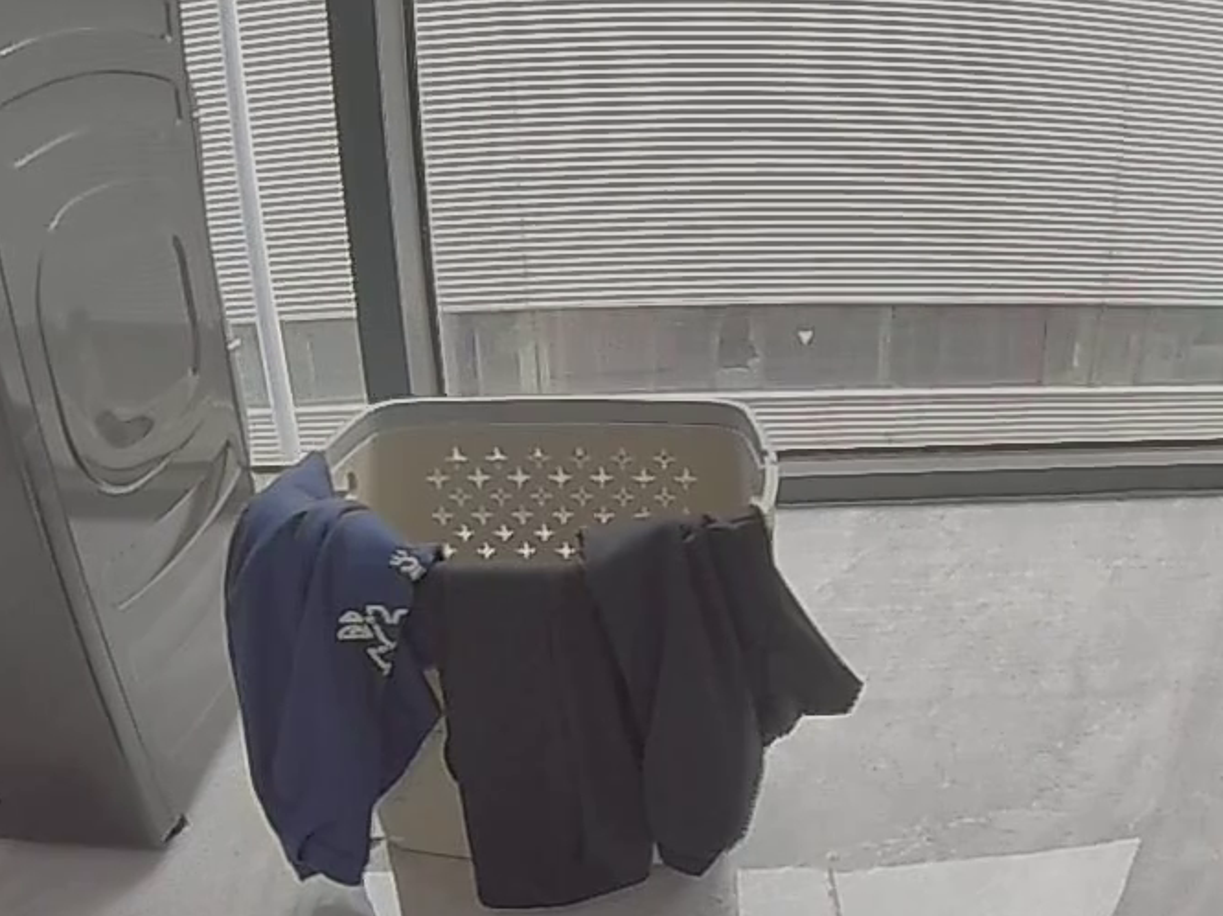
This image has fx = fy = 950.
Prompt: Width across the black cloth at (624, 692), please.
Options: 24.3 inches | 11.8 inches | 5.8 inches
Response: 11.8 inches

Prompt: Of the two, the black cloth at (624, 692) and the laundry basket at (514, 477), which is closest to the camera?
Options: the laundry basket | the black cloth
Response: the black cloth

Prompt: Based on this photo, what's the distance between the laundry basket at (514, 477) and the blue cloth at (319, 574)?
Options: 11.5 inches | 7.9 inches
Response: 11.5 inches

